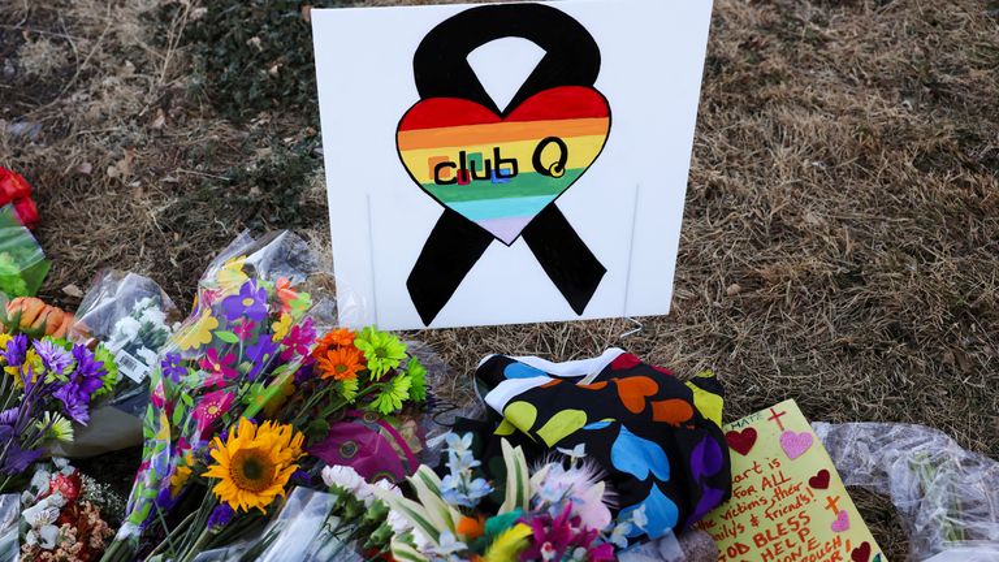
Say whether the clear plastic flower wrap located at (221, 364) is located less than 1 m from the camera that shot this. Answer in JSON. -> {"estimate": false}
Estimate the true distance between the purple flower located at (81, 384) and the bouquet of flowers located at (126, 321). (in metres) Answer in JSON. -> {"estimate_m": 0.12}
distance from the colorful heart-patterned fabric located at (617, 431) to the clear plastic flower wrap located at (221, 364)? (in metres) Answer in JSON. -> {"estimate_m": 0.46}
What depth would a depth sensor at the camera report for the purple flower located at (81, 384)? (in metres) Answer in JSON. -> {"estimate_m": 1.64}
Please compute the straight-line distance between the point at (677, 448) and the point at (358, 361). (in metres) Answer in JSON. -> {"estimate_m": 0.39}
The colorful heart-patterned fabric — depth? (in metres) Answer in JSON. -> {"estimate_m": 1.60}
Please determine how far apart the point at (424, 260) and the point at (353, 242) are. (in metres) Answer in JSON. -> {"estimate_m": 0.10}
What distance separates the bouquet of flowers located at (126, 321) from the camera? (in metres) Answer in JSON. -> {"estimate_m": 1.74}
